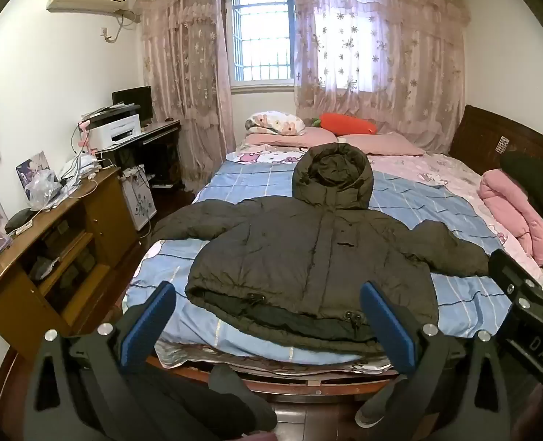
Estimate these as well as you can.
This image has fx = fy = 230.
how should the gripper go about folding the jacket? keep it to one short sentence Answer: fold the sleeves in over the body first, then bring the hem up toward the hood.
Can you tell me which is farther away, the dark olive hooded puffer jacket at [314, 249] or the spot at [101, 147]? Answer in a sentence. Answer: The spot at [101, 147] is further away.
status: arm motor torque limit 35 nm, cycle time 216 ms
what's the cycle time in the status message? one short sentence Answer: the cycle time is 216 ms.
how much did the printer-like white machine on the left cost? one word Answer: unknown
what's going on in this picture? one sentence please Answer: a dark hooded jacket is spread out on a bed in a bedroom, with a robot gripper's black and blue fingers in the foreground.
